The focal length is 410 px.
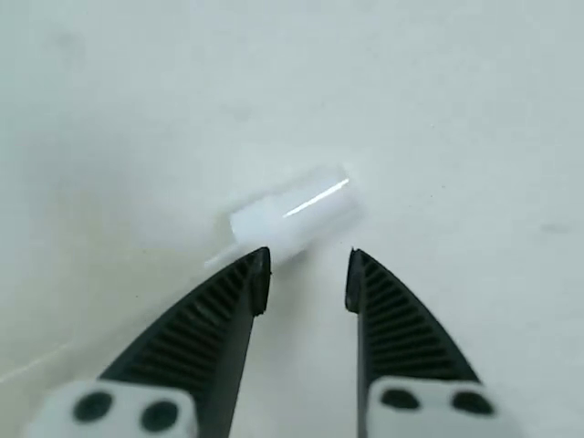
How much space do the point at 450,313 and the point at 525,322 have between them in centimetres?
3.5

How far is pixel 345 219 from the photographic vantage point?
0.191 meters

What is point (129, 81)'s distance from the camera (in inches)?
7.69

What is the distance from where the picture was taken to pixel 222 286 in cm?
11.6

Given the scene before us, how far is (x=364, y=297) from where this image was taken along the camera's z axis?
0.367ft

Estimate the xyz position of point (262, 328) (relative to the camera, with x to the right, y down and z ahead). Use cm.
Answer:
(-1.8, 5.2, 19.7)

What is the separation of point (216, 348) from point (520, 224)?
6.16 inches

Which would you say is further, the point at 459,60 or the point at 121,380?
the point at 459,60

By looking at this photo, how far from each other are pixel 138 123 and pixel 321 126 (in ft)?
0.287

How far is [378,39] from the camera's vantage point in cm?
18.8

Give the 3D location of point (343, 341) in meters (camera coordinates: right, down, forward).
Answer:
(0.021, 0.058, 0.195)

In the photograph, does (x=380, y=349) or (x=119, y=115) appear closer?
(x=380, y=349)

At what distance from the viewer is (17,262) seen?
0.664 ft

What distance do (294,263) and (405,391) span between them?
0.117 meters

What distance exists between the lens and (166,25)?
19.4 centimetres

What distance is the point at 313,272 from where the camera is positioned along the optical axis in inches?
7.56

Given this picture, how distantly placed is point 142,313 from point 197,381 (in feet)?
0.444

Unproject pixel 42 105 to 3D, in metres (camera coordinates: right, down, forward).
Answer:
(-0.124, -0.055, 0.199)

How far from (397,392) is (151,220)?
0.155 meters

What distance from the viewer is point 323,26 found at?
0.189m

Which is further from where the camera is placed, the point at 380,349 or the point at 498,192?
the point at 498,192
